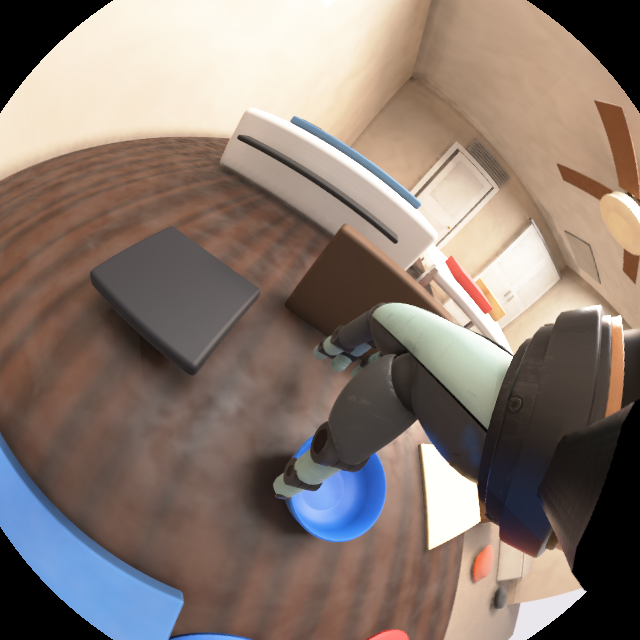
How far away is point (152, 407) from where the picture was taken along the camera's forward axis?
5.45 inches

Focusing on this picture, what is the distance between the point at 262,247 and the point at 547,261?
486.5 cm

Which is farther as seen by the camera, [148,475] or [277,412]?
[277,412]

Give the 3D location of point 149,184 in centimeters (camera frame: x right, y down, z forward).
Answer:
(-30.6, -24.3, 28.0)

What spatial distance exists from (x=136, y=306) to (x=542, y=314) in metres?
5.04

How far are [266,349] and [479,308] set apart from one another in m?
0.67

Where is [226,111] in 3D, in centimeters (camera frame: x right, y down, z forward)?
(-37.0, -82.6, 58.7)

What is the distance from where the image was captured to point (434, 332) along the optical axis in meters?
0.07

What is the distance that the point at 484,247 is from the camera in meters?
3.10

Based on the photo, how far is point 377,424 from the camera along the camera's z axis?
0.07 meters

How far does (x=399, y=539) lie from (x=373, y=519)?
95mm

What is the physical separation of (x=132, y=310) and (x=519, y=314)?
17.151ft

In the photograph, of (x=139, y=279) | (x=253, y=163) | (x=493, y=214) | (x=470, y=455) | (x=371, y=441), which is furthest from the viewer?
(x=493, y=214)

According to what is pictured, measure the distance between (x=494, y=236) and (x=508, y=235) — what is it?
297 millimetres

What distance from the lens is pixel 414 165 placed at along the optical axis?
8.939 feet

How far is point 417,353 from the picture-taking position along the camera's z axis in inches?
2.75

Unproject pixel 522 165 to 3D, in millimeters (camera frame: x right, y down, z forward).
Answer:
(2866, -2187, 1793)

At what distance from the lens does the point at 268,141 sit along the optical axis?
0.40 meters

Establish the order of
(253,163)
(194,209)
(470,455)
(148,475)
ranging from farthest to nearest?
(253,163)
(194,209)
(148,475)
(470,455)

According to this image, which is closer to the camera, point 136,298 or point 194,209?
point 136,298

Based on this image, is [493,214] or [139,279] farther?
[493,214]

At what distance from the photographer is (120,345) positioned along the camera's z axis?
0.479 ft

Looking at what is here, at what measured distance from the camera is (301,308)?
0.29m
